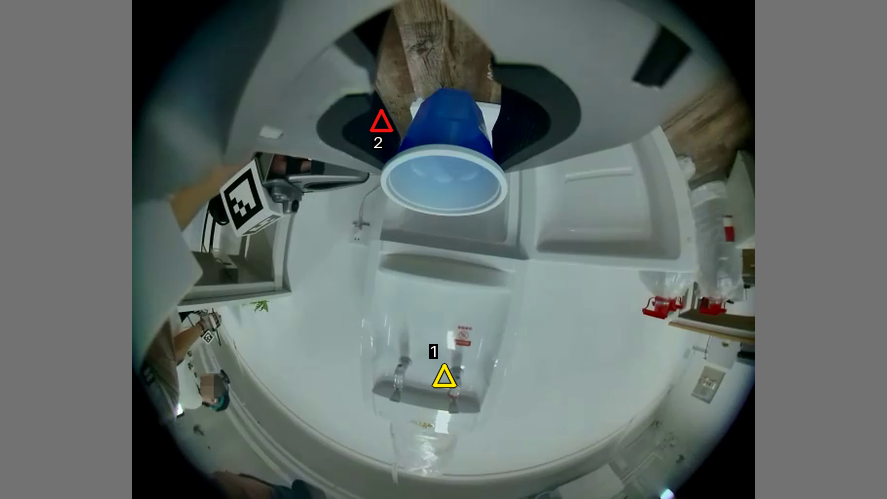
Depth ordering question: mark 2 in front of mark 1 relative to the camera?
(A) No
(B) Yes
B
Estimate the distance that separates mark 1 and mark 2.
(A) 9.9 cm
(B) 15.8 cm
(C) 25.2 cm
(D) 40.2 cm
D
